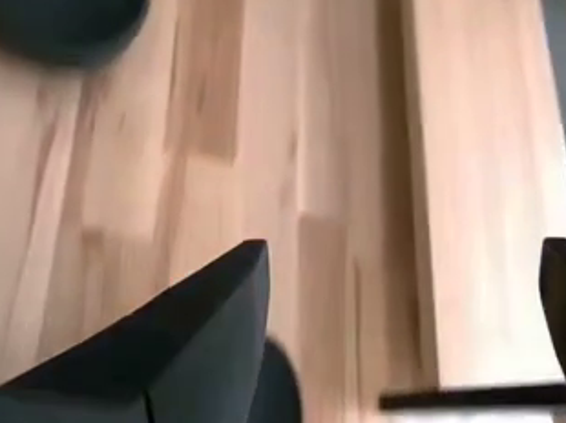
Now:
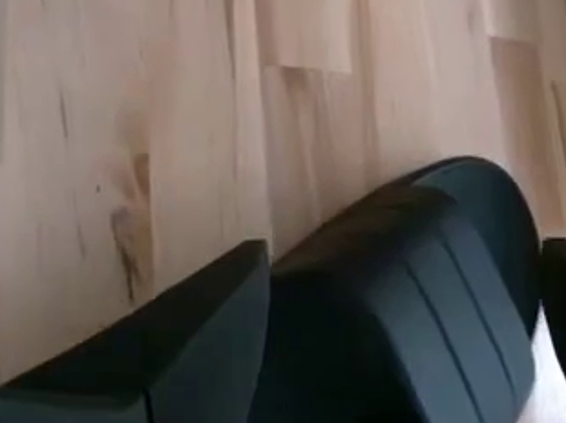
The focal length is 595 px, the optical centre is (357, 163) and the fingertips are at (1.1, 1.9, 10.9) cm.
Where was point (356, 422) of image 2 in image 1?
out of view
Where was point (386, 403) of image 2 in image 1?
out of view
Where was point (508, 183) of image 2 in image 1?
[286, 369]
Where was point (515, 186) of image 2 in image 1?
[292, 372]
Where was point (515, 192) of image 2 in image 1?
[290, 378]
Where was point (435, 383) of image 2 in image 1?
out of view
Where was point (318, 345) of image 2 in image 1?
out of view
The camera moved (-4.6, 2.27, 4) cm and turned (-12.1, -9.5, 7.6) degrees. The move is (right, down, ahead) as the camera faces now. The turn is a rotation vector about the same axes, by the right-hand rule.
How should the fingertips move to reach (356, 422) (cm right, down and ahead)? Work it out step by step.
In image 1: out of view, so can't triangulate
Depth ≈ 16.8 cm
Right of the camera = (x - centre x) * depth / focal length = (356 - 357) * 16.8 / 595 = 0.0 cm
Down from the camera = (y - centre y) * depth / focal length = (422 - 163) * 16.8 / 595 = 7.3 cm
Offset = (right, down, depth) - fingertips = (0.0, 7.3, 16.8) - (1.1, 1.9, 10.9) = (-1.1, 5.4, 5.9) cm
Between the fingers? no
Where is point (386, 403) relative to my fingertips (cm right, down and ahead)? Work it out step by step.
In image 1: out of view, so can't triangulate
Depth ≈ 16.4 cm
Right of the camera = (x - centre x) * depth / focal length = (386 - 357) * 16.4 / 595 = 0.8 cm
Down from the camera = (y - centre y) * depth / focal length = (403 - 163) * 16.4 / 595 = 6.6 cm
Offset = (right, down, depth) - fingertips = (0.8, 6.6, 16.4) - (1.1, 1.9, 10.9) = (-0.3, 4.7, 5.5) cm
Between the fingers? no
